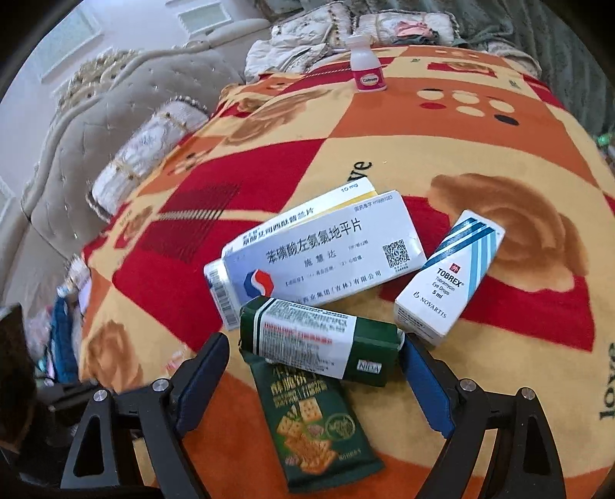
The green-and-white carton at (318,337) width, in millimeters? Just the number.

31

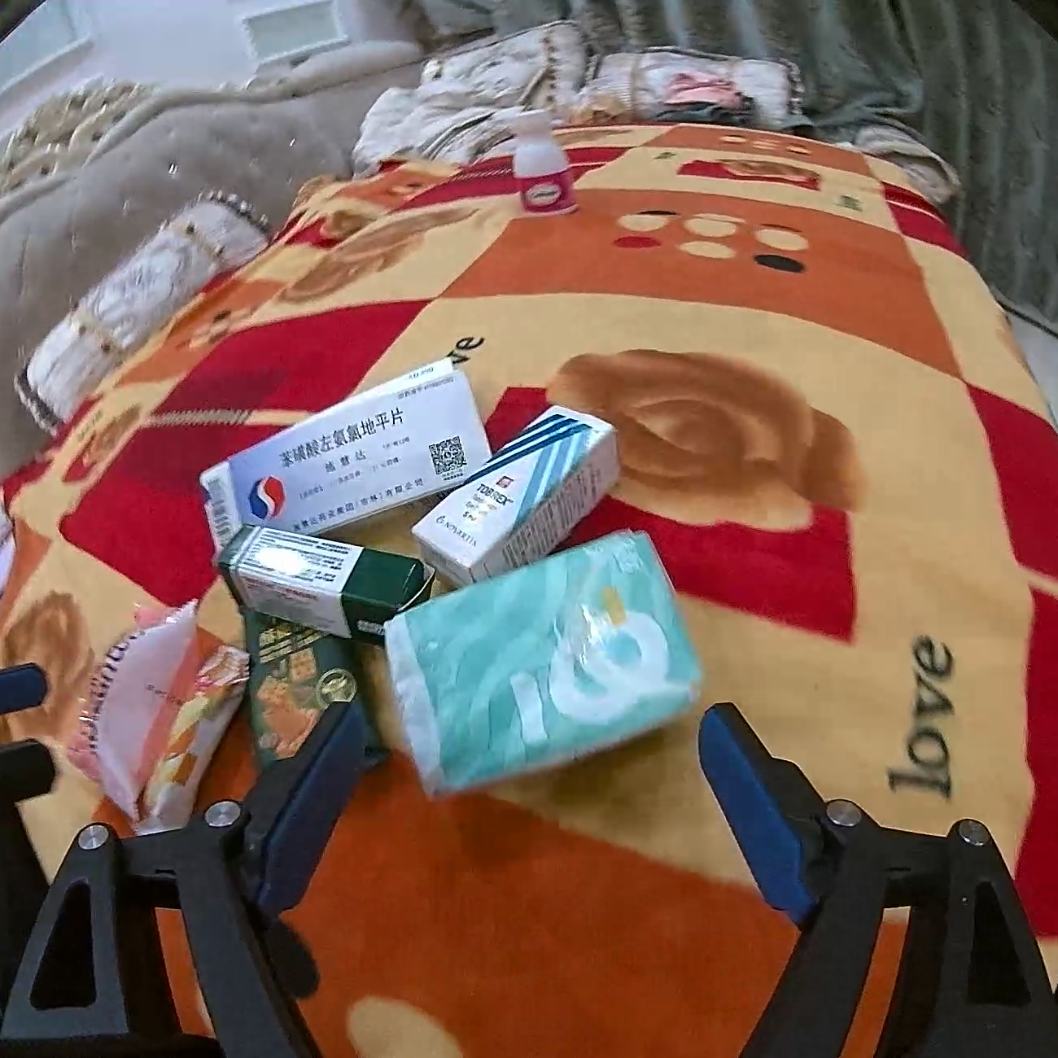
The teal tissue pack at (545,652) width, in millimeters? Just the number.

52

